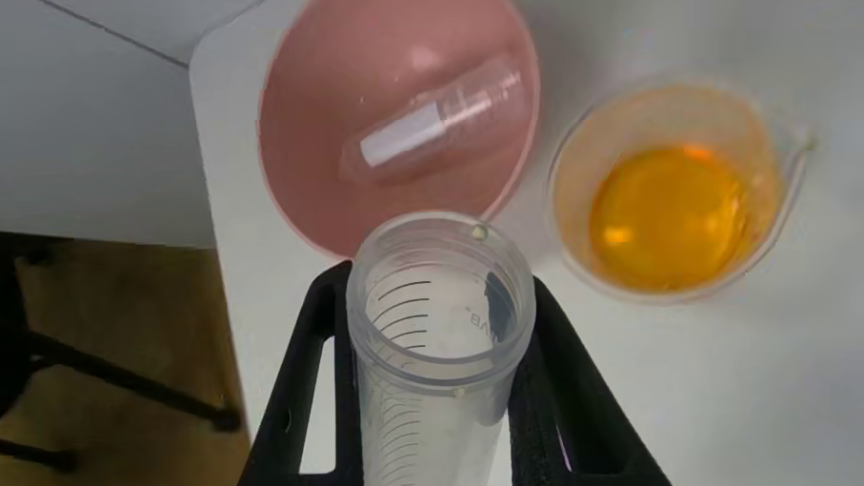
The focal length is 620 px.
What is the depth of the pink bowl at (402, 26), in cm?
31.6
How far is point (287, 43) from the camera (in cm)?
32.0
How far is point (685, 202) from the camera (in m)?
0.304
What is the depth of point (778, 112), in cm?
28.7
